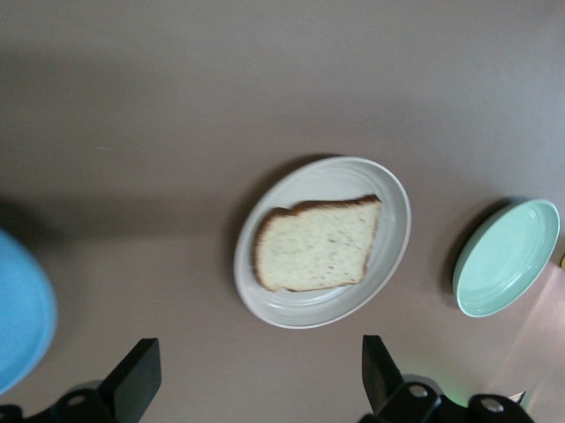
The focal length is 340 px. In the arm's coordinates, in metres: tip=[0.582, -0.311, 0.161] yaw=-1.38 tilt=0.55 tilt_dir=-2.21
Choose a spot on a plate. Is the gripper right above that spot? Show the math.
Plate: pixel (336, 178)
Where the gripper would land: (200, 204)
Offset right in the image: about 0.134 m
Offset up in the image: about 0.006 m
Image right, in the arm's axes = (cos(yaw), sin(yaw)) = (cos(-1.38), sin(-1.38)) = (0.190, -0.982)
Image up, in the arm's axes = (-sin(yaw), cos(yaw)) = (0.982, 0.190)
Move = offset right * image right + offset up * image up = 0.134 * (0.190, -0.982) + 0.006 * (0.982, 0.190) = (0.031, -0.130) m
Target = tip + move = (0.582, -0.311) + (0.031, -0.130) = (0.613, -0.441) m
Distance to move = sqrt(0.031^2 + (-0.130)^2) = 0.134 m
Lined up (within 0.02 m)? 0.134 >= 0.02, so no
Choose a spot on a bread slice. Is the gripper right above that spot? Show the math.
Bread slice: pixel (312, 246)
Where the gripper would land: (200, 204)
Offset right in the image: about 0.104 m
Offset up in the image: about -0.062 m
Image right, in the arm's axes = (cos(yaw), sin(yaw)) = (cos(-1.38), sin(-1.38)) = (0.190, -0.982)
Image up, in the arm's axes = (-sin(yaw), cos(yaw)) = (0.982, 0.190)
Move = offset right * image right + offset up * image up = 0.104 * (0.190, -0.982) + (-0.062) * (0.982, 0.190) = (-0.041, -0.114) m
Target = tip + move = (0.582, -0.311) + (-0.041, -0.114) = (0.541, -0.425) m
Distance to move = sqrt((-0.041)^2 + (-0.114)^2) = 0.121 m
Lined up (within 0.02 m)? 0.121 >= 0.02, so no
